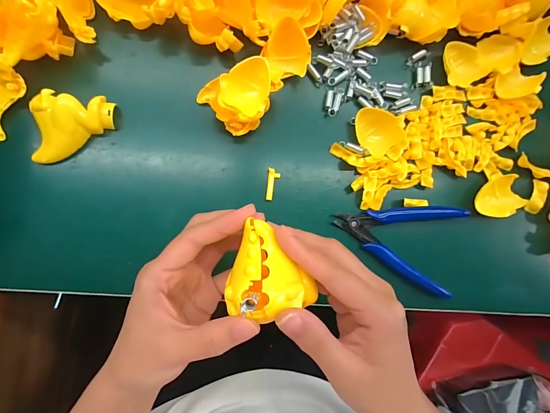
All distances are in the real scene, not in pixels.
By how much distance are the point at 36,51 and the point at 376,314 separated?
0.322 meters

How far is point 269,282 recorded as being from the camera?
0.588ft

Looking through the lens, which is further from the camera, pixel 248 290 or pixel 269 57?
pixel 269 57

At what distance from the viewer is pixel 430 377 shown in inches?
21.34

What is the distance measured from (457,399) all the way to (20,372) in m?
0.602

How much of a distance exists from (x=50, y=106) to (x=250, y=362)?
0.932ft

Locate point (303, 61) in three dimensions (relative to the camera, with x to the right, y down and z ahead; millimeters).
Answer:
(24, -127, 277)

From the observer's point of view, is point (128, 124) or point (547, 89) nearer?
point (128, 124)

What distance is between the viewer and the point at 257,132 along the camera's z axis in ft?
0.983

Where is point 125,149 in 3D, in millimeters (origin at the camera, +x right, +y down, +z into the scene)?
(-133, -50, 268)

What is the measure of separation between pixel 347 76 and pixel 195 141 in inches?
6.06

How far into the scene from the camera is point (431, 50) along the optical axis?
0.312m

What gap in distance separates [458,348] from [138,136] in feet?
1.998

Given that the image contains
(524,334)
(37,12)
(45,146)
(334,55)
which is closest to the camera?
(37,12)

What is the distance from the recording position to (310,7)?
27.4 centimetres

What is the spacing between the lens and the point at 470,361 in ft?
1.843

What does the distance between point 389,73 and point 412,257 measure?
13.53 inches

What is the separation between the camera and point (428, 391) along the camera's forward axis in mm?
526

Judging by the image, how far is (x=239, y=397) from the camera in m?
0.303

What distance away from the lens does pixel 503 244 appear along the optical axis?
17.53 inches

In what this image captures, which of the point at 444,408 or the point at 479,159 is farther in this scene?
the point at 444,408

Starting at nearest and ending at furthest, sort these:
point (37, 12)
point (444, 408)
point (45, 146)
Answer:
1. point (37, 12)
2. point (45, 146)
3. point (444, 408)

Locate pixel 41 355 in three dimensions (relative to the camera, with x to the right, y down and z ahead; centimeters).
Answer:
(-27.5, 17.5, 35.0)
